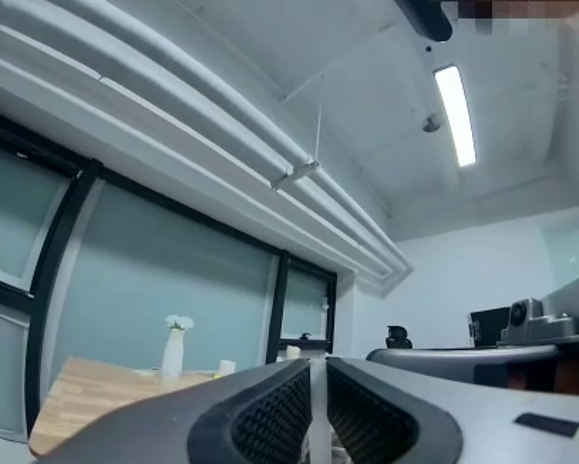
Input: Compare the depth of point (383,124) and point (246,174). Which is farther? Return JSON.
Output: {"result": "point (383,124)"}
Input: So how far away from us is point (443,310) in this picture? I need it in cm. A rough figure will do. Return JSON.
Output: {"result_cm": 226}
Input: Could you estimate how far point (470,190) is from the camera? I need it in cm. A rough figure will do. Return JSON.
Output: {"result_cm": 260}
